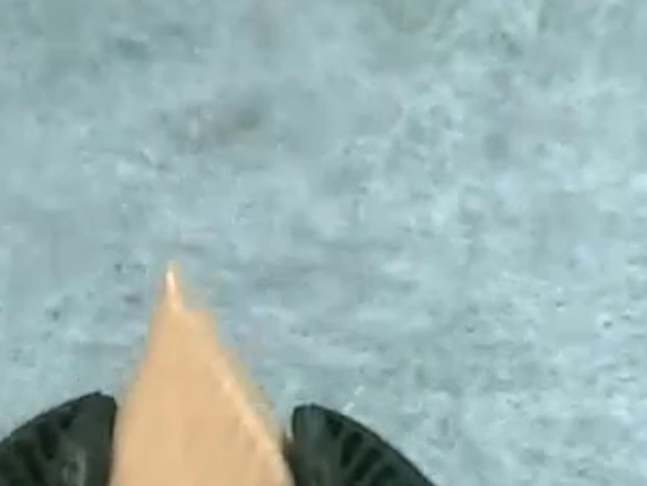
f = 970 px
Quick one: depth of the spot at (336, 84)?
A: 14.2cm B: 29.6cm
A

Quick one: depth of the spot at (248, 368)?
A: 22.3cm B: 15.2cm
B

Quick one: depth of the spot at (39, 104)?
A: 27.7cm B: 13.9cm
B

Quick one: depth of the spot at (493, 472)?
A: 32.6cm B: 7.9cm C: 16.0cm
C

